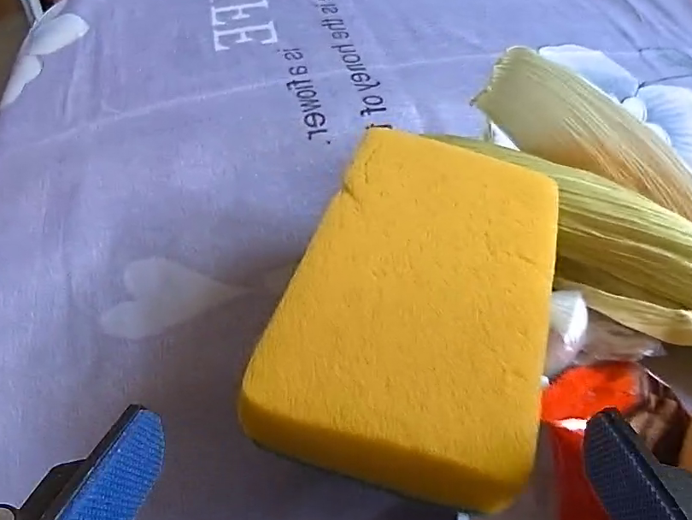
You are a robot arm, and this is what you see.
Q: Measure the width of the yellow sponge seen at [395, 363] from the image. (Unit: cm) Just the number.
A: 6.9
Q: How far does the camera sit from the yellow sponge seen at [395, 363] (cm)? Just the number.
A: 12.5
